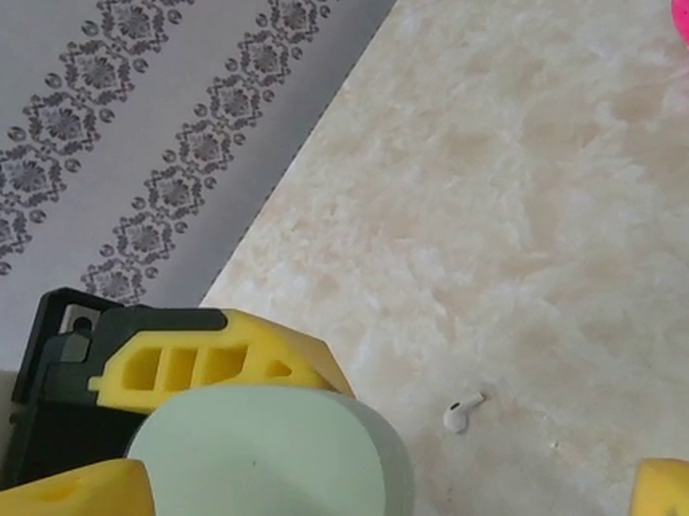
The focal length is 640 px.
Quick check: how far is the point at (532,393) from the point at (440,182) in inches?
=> About 8.4 in.
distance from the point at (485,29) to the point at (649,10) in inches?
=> roughly 6.3 in
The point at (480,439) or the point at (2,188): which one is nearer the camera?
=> The point at (480,439) sits closer.
